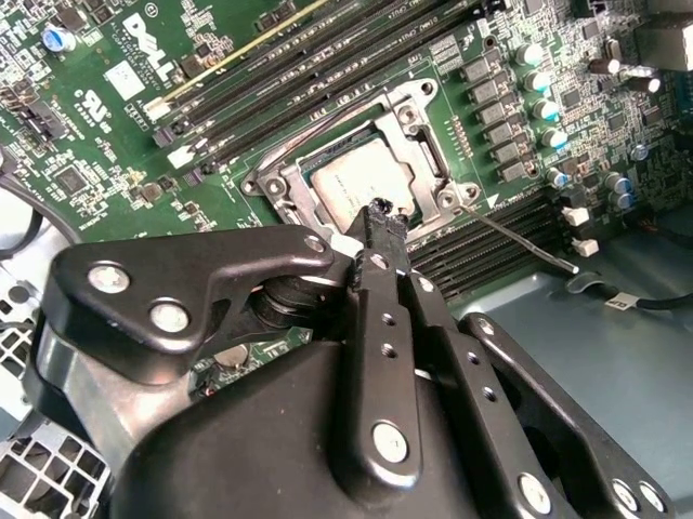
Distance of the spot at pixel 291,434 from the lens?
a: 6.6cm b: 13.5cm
a
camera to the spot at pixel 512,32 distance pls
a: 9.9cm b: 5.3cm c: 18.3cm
c
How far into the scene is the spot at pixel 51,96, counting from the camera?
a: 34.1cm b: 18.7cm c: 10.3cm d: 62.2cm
b
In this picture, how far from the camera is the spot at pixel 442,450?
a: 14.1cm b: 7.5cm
b
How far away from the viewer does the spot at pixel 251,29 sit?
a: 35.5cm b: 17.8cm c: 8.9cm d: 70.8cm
b
